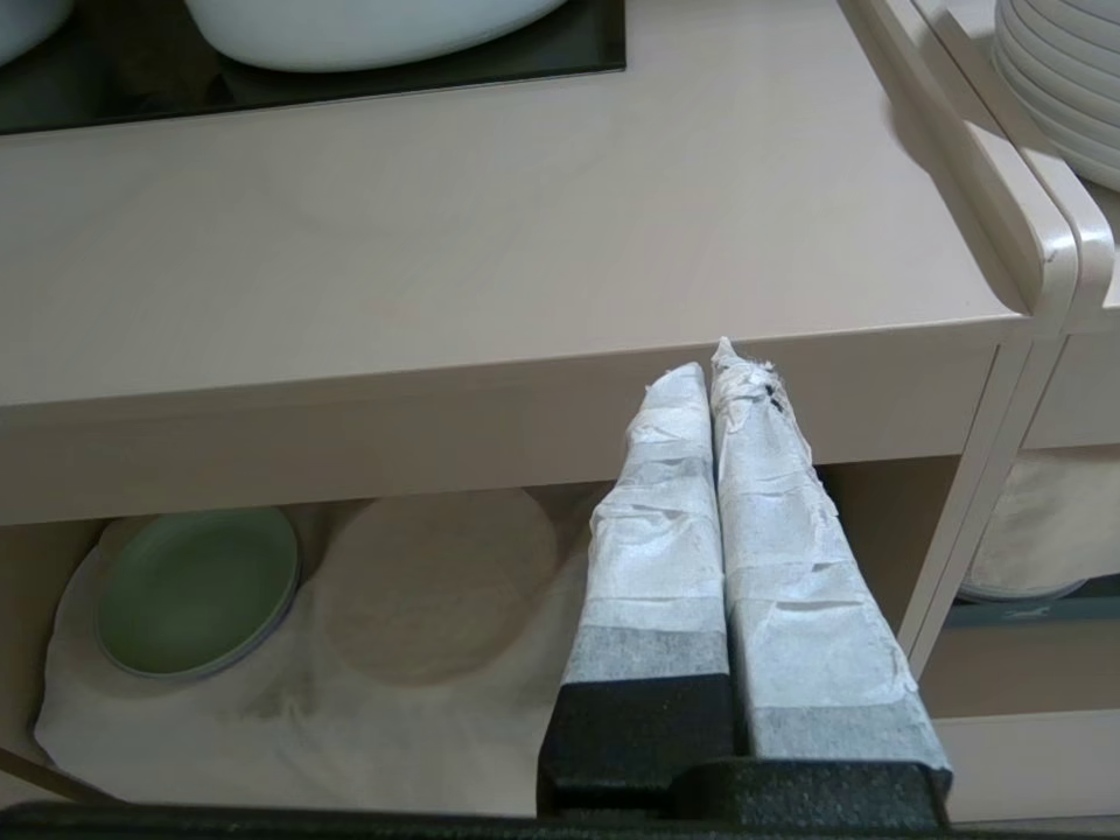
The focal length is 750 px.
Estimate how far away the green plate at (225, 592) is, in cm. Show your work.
Physical size ≈ 19.7 cm
Edges: (98, 601), (298, 587)
Size in the image = √((298 − 98)² + (601 − 587)²) = 200 px
Distance = focal length × physical size ÷ size in the image = 750 × 19.7 ÷ 200 = 73.9 cm
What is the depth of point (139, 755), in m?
0.673
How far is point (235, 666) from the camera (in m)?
0.674
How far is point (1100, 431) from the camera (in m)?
0.347
